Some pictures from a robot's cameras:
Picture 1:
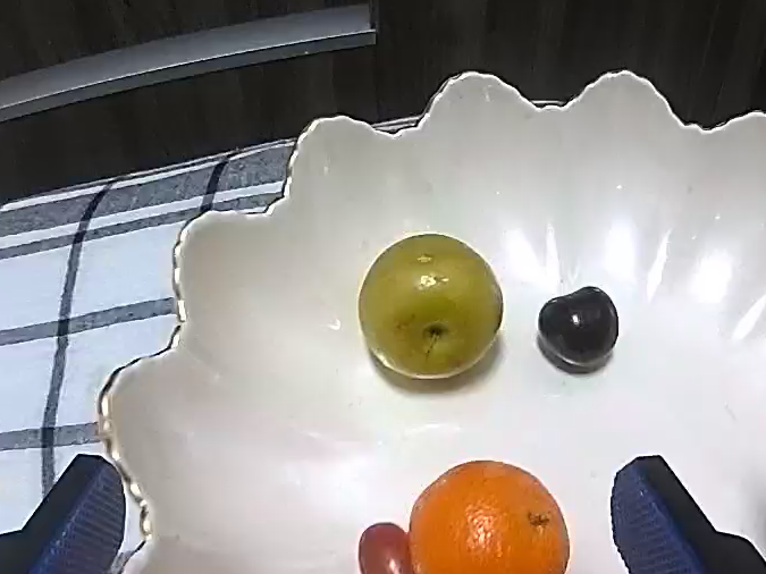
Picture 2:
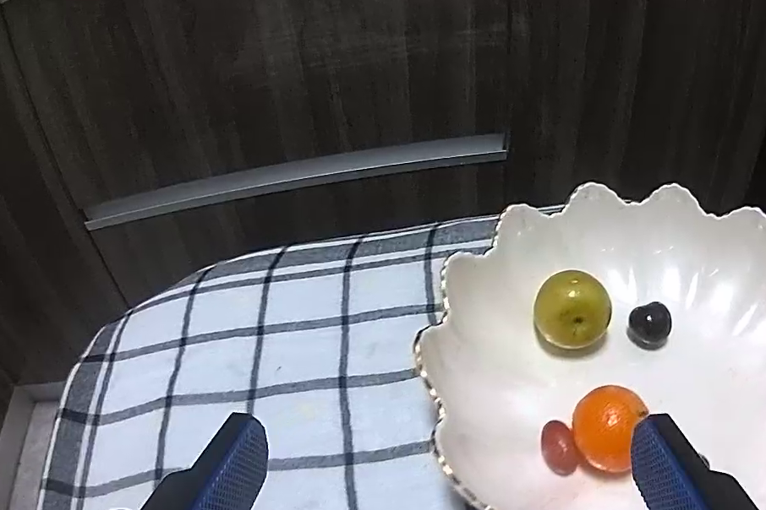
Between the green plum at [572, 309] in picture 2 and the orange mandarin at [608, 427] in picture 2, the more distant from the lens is the green plum.
